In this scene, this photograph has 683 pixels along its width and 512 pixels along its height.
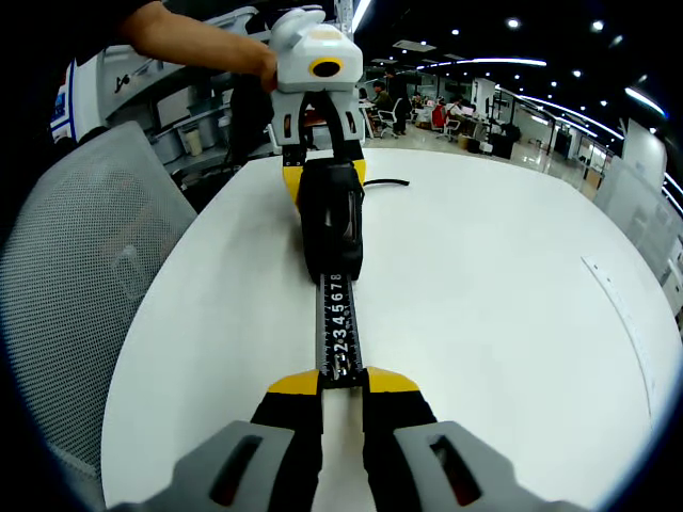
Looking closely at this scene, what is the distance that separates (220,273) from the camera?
19.6cm

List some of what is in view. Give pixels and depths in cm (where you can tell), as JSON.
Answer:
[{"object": "grey mesh chair", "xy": [75, 308]}, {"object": "black tape measure case", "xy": [331, 218], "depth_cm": 15.9}]

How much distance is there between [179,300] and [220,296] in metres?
0.047

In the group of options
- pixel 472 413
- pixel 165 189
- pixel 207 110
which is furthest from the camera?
pixel 207 110

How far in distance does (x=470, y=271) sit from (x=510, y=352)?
0.088 meters

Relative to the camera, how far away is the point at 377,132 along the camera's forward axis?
12.018ft

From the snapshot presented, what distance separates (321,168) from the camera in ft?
0.510

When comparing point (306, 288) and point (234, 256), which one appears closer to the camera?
point (306, 288)

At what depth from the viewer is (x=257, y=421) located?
60mm

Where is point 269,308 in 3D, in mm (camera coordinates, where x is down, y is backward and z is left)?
(35, -167, 60)

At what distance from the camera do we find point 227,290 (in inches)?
7.08

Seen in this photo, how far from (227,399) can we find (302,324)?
3.01 inches

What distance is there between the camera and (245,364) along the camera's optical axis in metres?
0.131

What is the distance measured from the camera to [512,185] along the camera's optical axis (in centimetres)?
38.4

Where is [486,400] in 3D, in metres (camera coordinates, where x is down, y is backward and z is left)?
(0.088, -0.105, -0.090)

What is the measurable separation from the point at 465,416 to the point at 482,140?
4.981 m

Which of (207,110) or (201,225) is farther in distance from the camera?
(207,110)

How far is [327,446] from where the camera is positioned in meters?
0.094
